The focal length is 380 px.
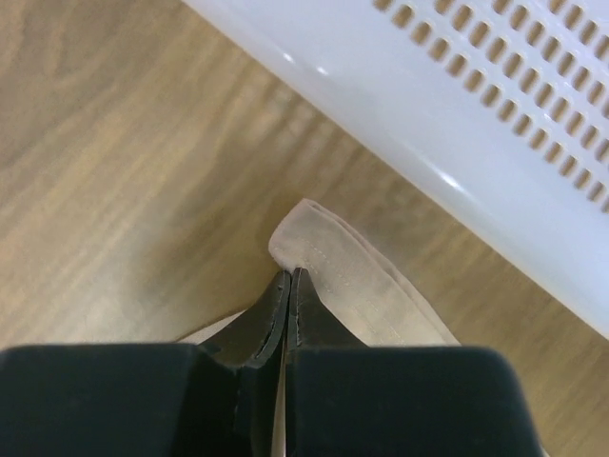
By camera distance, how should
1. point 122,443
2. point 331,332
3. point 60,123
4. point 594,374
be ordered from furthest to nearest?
point 594,374
point 60,123
point 331,332
point 122,443

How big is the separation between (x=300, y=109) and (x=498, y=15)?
0.278 feet

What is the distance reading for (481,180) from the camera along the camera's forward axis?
0.16 m

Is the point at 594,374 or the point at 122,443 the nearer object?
the point at 122,443

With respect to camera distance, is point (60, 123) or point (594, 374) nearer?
point (60, 123)

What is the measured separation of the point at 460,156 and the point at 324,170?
5.6cm

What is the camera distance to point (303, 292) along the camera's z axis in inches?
4.51

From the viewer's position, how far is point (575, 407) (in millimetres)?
188

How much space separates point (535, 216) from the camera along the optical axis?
0.538 ft

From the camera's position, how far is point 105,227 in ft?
0.46

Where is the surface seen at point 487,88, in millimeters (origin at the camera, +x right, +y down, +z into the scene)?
(73, -57, 149)

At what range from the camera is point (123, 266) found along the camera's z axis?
144 millimetres

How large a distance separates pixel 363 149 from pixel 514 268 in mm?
90

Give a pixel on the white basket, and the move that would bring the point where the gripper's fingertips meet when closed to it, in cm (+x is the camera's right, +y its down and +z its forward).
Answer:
(495, 125), offset (8.2, -6.3, 0.3)

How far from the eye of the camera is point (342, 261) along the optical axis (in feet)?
0.51

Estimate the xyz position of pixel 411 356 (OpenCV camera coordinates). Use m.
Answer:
(0.009, 0.011, 0.033)

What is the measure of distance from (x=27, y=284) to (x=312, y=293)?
10.9 cm

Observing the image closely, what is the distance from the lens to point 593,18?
0.15 m
